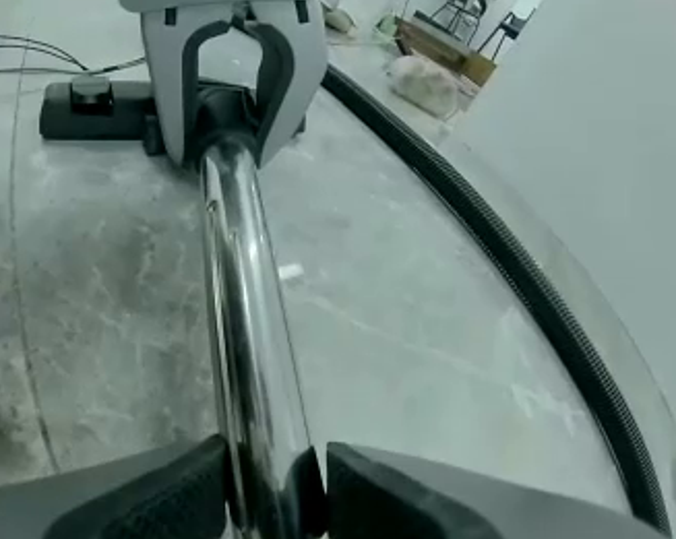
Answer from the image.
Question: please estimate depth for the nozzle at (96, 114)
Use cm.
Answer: Approximately 19.3 cm.

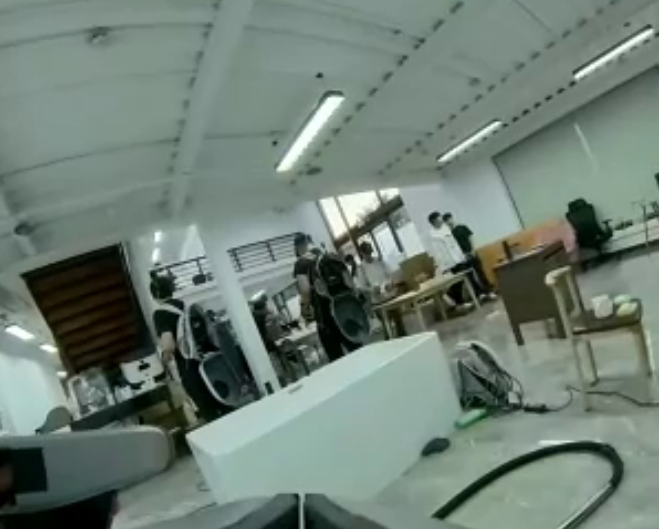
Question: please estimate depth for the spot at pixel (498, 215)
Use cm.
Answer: Approximately 542.6 cm.

